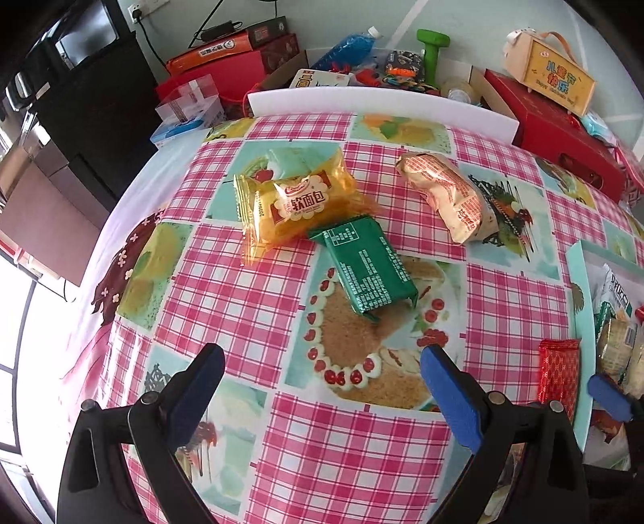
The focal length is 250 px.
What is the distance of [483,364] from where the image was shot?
0.463 ft

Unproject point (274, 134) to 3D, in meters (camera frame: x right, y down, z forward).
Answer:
(-0.056, -0.171, 0.257)

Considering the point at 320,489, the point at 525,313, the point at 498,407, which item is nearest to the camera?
the point at 498,407

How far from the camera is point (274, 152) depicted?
24.4 cm

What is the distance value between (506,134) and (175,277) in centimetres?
44.2

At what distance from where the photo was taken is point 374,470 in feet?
0.40

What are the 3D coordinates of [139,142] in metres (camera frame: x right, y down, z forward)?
(-0.425, -0.315, 0.399)

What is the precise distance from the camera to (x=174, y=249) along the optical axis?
0.21 metres

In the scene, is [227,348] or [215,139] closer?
[227,348]

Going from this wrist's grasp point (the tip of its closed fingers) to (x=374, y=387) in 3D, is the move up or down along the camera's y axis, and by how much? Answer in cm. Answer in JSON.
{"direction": "down", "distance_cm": 3.7}

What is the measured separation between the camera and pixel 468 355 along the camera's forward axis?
0.479ft

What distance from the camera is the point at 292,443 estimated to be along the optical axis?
0.449 feet

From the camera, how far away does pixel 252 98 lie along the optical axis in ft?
0.98

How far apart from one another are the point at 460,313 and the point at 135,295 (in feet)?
0.97

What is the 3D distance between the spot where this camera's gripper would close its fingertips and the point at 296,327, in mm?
44

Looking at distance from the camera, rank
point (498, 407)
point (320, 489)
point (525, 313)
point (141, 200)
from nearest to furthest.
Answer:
1. point (498, 407)
2. point (320, 489)
3. point (525, 313)
4. point (141, 200)

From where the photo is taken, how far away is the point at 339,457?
13.0cm

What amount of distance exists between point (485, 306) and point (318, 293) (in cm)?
13.0

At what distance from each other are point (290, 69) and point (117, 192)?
0.47 meters

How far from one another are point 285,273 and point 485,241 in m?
0.17

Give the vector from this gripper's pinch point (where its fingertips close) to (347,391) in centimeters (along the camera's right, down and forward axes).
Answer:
(1.8, 4.0, 1.8)

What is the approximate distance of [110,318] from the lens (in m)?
0.19

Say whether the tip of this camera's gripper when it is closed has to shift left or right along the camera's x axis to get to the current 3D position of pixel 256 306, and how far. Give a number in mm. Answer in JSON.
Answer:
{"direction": "left", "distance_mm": 48}

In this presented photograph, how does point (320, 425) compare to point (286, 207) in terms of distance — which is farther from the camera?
point (286, 207)

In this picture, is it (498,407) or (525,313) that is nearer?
(498,407)

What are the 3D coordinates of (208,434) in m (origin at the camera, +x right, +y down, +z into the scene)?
(-0.083, 0.116, 0.143)

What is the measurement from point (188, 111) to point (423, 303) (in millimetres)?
492
